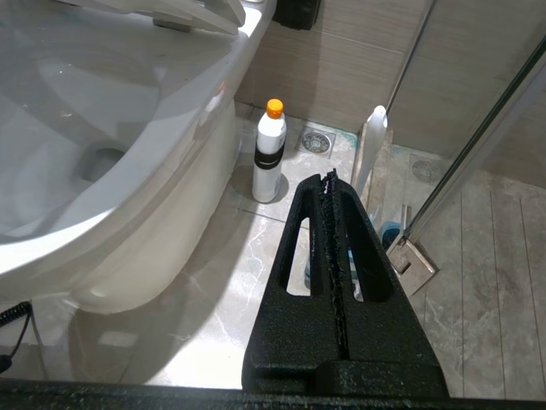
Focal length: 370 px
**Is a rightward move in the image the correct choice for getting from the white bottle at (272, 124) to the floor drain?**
yes

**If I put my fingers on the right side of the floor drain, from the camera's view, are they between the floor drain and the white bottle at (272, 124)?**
no

